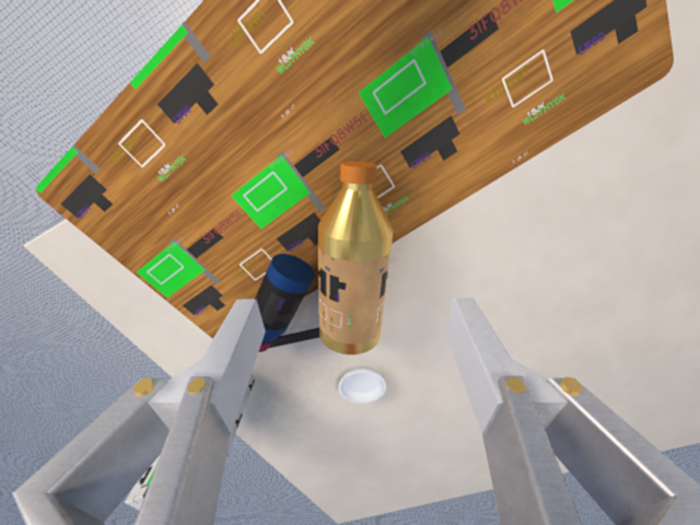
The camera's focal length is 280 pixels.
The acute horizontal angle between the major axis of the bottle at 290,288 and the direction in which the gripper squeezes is 62 degrees.
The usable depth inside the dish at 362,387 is 11 mm.
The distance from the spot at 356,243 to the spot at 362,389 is 268 mm.
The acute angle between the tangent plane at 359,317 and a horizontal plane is 12 degrees.
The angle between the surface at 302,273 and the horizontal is 90 degrees.
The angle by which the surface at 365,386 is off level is 1 degree.
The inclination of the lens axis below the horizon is 62 degrees.
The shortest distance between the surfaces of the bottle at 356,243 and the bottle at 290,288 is 6 mm.
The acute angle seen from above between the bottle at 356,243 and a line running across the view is 88 degrees.
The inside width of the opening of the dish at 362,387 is 60 mm.
